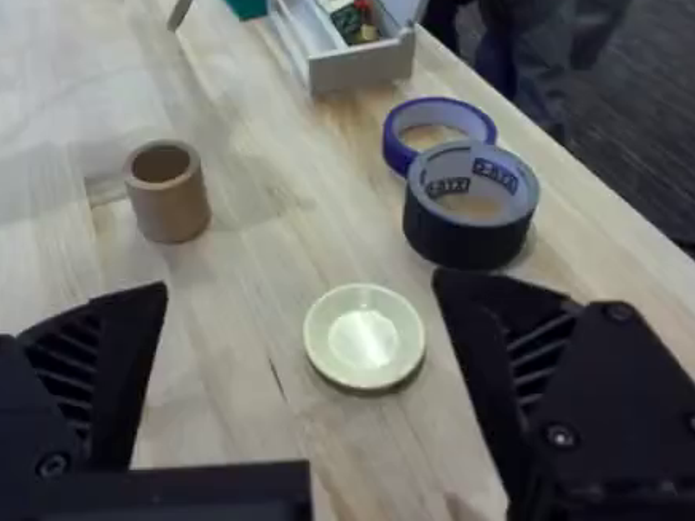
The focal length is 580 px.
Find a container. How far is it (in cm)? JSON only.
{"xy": [164, 188], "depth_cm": 41.8}
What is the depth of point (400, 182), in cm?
49.3
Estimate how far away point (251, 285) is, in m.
0.42
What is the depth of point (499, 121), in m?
0.54
